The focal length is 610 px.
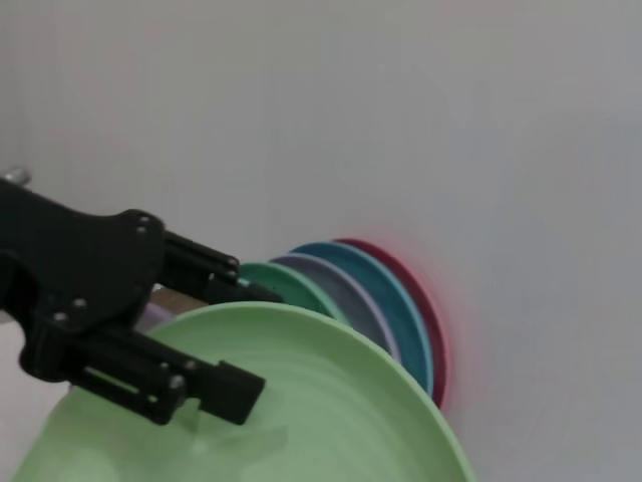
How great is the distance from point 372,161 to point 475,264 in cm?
11.9

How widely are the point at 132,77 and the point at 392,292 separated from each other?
1.310 feet

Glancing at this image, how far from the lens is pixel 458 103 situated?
44.6 centimetres

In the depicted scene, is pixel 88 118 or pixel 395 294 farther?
pixel 88 118

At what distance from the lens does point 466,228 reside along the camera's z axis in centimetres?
46.1

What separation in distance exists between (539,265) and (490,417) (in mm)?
131

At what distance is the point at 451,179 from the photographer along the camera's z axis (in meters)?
0.461

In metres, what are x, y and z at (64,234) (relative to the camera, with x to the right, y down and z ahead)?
(-0.101, -0.003, 0.234)

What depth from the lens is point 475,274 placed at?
464mm

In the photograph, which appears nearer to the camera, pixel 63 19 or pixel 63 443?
pixel 63 443

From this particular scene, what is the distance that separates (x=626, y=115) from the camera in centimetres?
38.1

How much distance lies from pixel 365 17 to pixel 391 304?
0.224 meters

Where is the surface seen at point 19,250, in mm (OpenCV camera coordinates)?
(-113, 3, 224)

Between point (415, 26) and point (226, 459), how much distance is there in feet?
1.085

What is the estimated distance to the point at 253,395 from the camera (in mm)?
244

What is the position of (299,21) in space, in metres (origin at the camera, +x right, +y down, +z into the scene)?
(-0.024, -0.187, 0.517)

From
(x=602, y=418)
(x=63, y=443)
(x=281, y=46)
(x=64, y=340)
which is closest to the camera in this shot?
(x=64, y=340)

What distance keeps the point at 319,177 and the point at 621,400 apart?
29.1cm

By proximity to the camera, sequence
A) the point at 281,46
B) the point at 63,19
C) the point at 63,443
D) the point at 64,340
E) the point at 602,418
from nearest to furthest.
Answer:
the point at 64,340 → the point at 63,443 → the point at 602,418 → the point at 281,46 → the point at 63,19

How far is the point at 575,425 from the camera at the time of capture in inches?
17.30

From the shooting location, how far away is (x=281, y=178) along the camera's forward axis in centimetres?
56.7

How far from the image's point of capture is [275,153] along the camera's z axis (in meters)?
0.565

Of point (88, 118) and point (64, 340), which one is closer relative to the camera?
point (64, 340)
